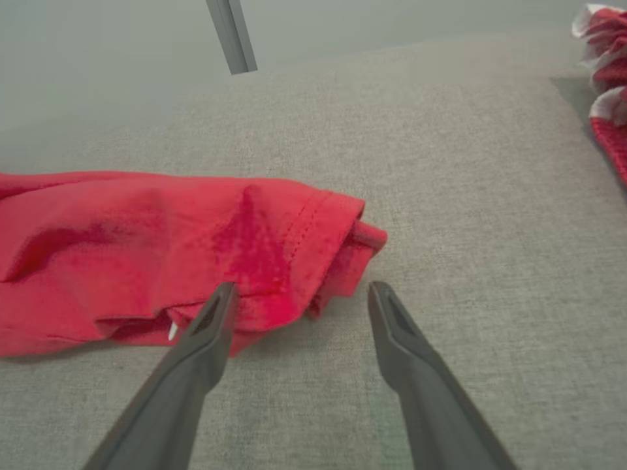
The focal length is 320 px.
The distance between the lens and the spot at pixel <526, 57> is 10.9 in.
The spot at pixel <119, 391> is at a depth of 5.1 in.
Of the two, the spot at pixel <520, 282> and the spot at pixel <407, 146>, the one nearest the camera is the spot at pixel <520, 282>.
